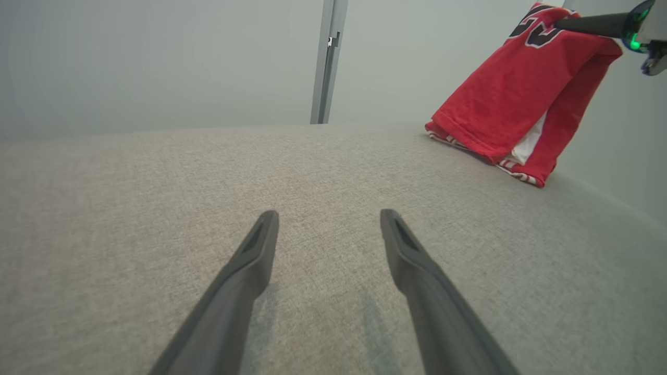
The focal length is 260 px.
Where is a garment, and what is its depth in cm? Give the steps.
Pixel: (510, 115)
Opposite edges: (483, 62), (580, 119)
Size in pixels = √((580 - 483)² + (119 - 62)²) = 113 px
Real size ≈ 14.0 cm
Depth = focal length · real size / size in pixels = 260 · 14.0 / 113 = 32.2 cm
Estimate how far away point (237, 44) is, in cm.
53.4
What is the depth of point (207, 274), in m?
0.12
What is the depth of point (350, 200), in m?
0.20
